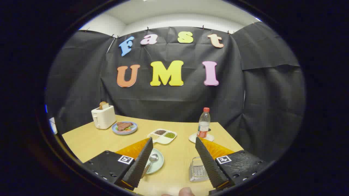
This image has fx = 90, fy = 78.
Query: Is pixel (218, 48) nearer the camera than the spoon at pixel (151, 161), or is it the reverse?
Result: spoon at pixel (151, 161)
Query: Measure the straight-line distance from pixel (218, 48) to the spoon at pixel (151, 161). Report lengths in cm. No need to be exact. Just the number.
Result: 130
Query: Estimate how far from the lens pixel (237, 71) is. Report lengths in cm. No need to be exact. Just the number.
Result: 77
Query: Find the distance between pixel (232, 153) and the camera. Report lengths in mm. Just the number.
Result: 73
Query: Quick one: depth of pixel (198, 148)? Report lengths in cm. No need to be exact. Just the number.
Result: 12
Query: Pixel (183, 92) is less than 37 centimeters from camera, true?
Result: No
